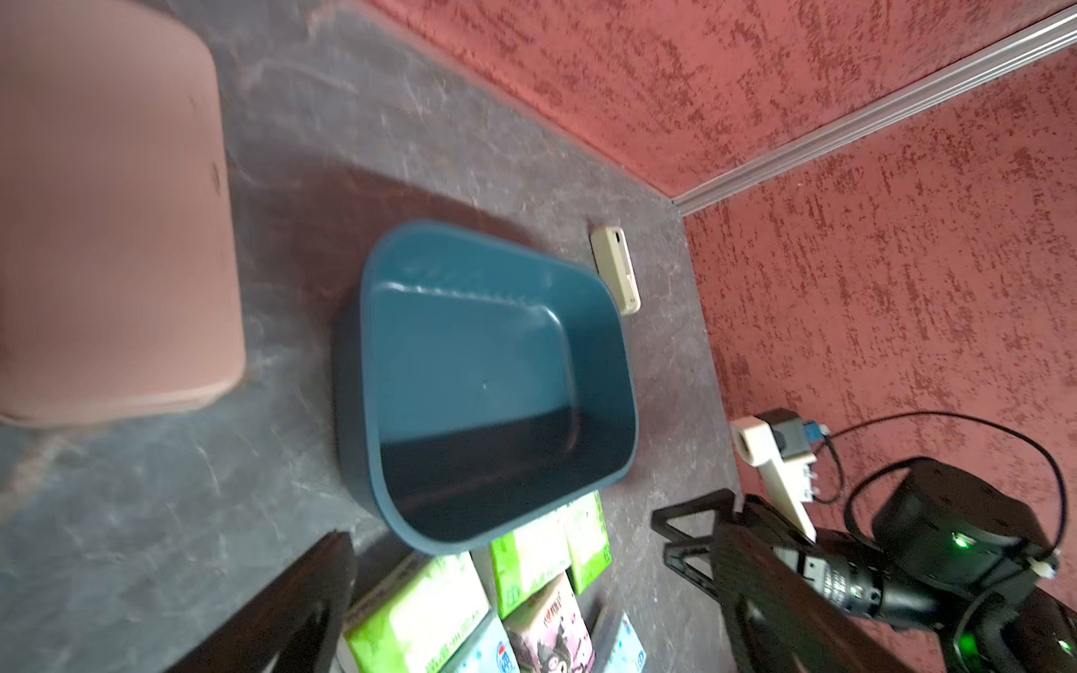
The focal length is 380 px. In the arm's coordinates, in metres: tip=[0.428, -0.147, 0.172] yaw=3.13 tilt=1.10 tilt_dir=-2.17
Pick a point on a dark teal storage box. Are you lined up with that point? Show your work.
Dark teal storage box: at (488, 422)
Spot straight below the gripper: (309, 518)
Gap right in the picture ≈ 0.113 m
Gap up in the picture ≈ 0.058 m
Picture right, in the arm's axes = (cos(yaw), sin(yaw)) = (cos(3.13), sin(3.13)) = (-1.000, 0.012)
Picture up, in the arm's axes = (-sin(yaw), cos(yaw)) = (-0.012, -1.000)
Move = gap right × picture right + gap up × picture up = 0.113 × (-1.000, 0.012) + 0.058 × (-0.012, -1.000) = (-0.114, -0.057) m
Target = tip + move = (0.428, -0.147) + (-0.114, -0.057) = (0.314, -0.204) m
Distance to move = √((-0.114)² + (-0.057)²) = 0.127 m
Lined up (within 0.02 m)? 0.127 ≥ 0.02, so no
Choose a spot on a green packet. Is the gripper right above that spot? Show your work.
Green packet: at (581, 515)
Spot straight below the gripper: (309, 518)
Gap right in the picture ≈ 0.199 m
Gap up in the picture ≈ -0.005 m
Picture right, in the arm's axes = (cos(yaw), sin(yaw)) = (cos(3.13), sin(3.13)) = (-1.000, 0.012)
Picture up, in the arm's axes = (-sin(yaw), cos(yaw)) = (-0.012, -1.000)
Move = gap right × picture right + gap up × picture up = 0.199 × (-1.000, 0.012) + (-0.005) × (-0.012, -1.000) = (-0.199, 0.007) m
Target = tip + move = (0.428, -0.147) + (-0.199, 0.007) = (0.229, -0.140) m
Distance to move = √((-0.199)² + 0.007²) = 0.199 m
Lined up (within 0.02 m)? 0.199 ≥ 0.02, so no
